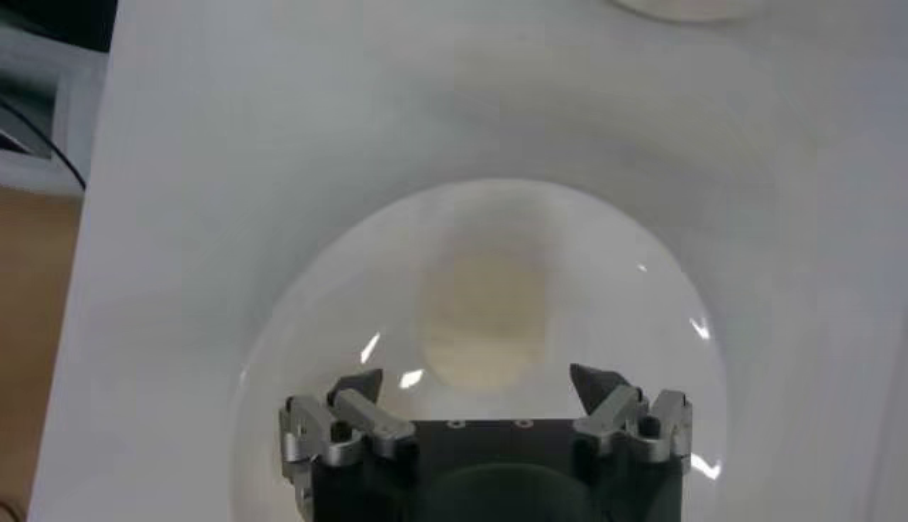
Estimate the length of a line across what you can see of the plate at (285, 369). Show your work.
Real size ≈ 29.1 cm
Edges: (254, 351), (717, 351)
Size in the image = 717 - 254 = 463 px
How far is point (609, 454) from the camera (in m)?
0.149
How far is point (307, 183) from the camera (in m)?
0.266
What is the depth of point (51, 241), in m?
0.888
